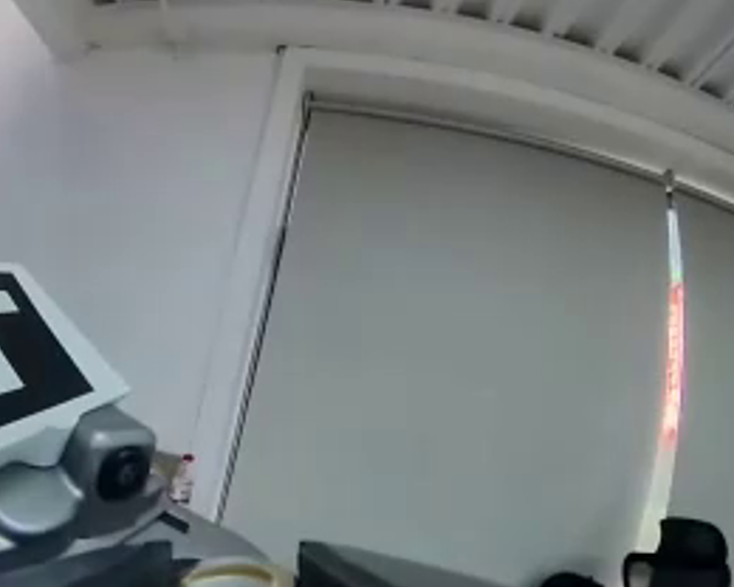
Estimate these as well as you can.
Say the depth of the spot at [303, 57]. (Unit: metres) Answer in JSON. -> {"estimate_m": 1.79}
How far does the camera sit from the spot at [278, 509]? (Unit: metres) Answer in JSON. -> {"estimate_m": 1.44}
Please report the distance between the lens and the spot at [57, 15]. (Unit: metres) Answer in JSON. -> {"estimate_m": 1.47}
